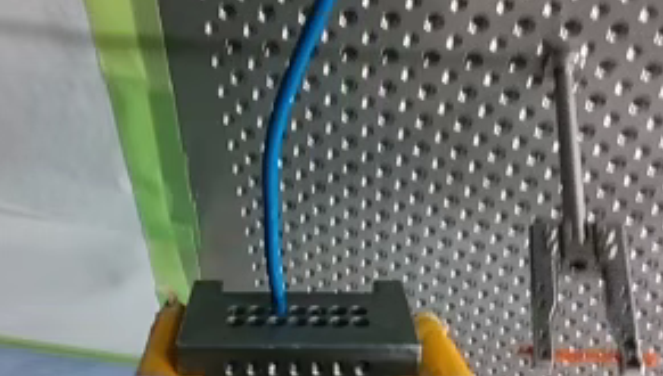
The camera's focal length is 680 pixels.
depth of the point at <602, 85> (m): 0.337
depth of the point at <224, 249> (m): 0.482
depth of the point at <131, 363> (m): 0.660
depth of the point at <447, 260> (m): 0.452
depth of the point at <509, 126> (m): 0.367
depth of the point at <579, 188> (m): 0.272
